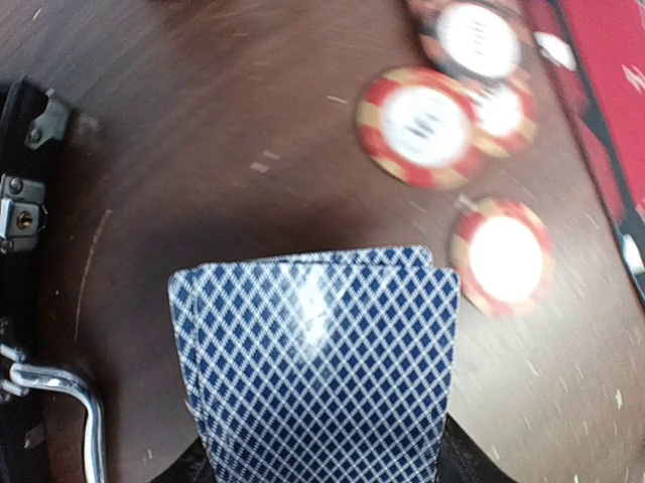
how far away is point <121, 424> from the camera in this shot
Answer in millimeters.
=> 108
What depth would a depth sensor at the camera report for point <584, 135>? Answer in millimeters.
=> 106
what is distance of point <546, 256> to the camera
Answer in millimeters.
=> 109
